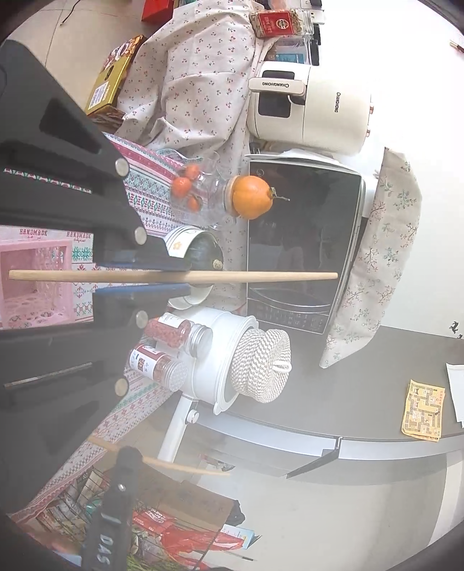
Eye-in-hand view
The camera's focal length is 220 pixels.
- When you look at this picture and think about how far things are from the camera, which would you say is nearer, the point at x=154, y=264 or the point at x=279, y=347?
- the point at x=154, y=264
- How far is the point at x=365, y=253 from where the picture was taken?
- approx. 40.5 cm
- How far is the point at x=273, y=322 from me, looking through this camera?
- approx. 63.6 cm
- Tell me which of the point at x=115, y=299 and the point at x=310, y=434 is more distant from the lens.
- the point at x=310, y=434
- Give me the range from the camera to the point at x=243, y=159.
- approx. 45.8 cm
